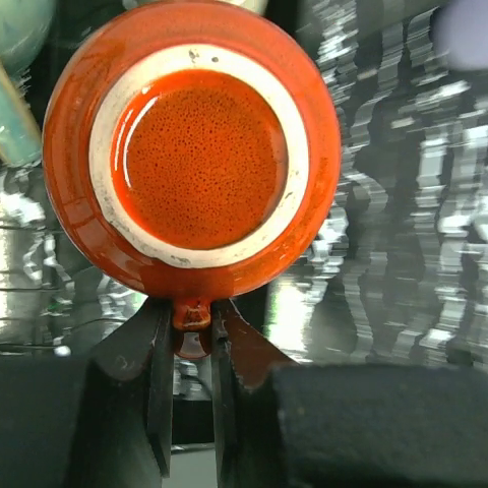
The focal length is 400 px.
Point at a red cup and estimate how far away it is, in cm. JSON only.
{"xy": [193, 153], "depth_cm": 8.8}
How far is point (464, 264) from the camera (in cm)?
34.3
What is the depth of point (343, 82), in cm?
29.2
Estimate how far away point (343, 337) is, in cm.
31.9
